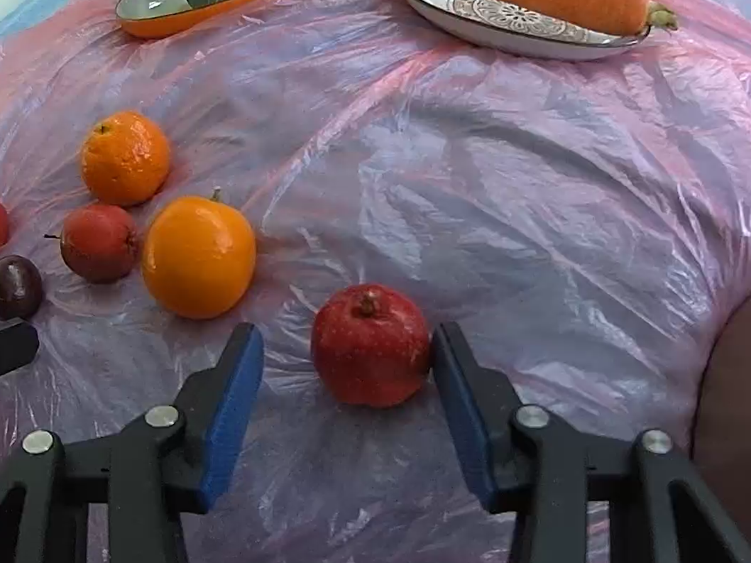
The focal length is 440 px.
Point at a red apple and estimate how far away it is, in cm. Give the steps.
Position in the image: (368, 334)
Endpoints: (311, 346), (428, 346)
Size in the image = 428 − 311 = 117 px
Physical size ≈ 3.1 cm
Depth = focal length × physical size ÷ size in the image = 440 × 3.1 ÷ 117 = 11.7 cm
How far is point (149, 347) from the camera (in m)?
0.136
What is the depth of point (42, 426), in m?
0.117
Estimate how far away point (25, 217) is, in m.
0.179
